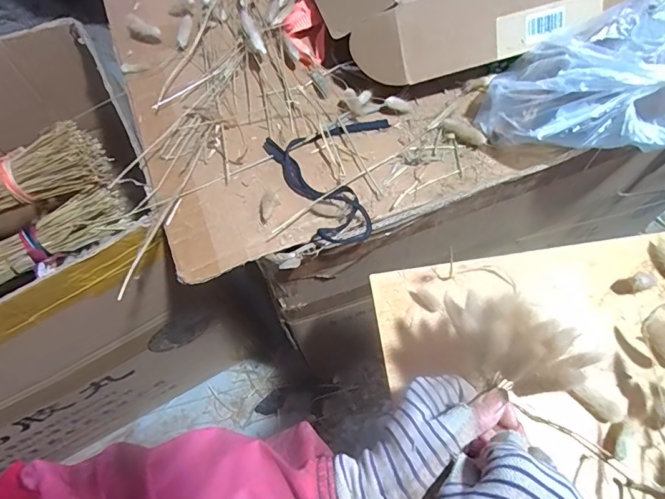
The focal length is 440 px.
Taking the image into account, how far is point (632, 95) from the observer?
1.300 ft

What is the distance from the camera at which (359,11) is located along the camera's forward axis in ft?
1.53

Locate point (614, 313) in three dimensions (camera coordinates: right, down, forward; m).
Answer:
(0.260, 0.059, 0.401)

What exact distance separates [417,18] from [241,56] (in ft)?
0.69

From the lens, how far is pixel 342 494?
0.929 ft

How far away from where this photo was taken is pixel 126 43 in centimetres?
54.8

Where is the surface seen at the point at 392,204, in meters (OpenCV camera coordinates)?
(0.063, -0.047, 0.459)

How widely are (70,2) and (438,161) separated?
148.4 cm

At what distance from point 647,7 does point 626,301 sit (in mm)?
301

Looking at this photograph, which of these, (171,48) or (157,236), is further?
(171,48)

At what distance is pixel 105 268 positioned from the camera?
463 millimetres

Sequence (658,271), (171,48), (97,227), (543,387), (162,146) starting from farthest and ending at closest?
(97,227) → (171,48) → (162,146) → (658,271) → (543,387)

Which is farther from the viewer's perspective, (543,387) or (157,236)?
(157,236)

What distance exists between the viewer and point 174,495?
28.4 cm

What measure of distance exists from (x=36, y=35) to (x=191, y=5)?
255 millimetres

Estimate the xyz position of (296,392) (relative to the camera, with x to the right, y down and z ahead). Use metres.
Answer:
(-0.075, 0.296, 0.902)

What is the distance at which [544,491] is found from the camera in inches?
8.89

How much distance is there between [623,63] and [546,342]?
11.32 inches

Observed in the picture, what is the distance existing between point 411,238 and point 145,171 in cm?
30.2

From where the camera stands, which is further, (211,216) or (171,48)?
(171,48)

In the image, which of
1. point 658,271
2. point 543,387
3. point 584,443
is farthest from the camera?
point 658,271

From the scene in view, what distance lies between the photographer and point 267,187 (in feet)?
1.50

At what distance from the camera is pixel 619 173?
1.782 ft
